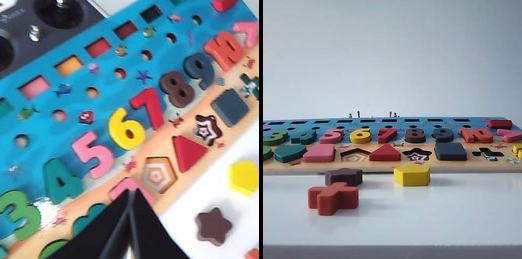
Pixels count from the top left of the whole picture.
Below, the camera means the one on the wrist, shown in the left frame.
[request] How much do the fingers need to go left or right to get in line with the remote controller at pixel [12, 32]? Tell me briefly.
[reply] 13.7cm left, approximately.
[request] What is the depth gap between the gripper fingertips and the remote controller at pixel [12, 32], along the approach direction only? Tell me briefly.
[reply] Approximately 23.6cm.
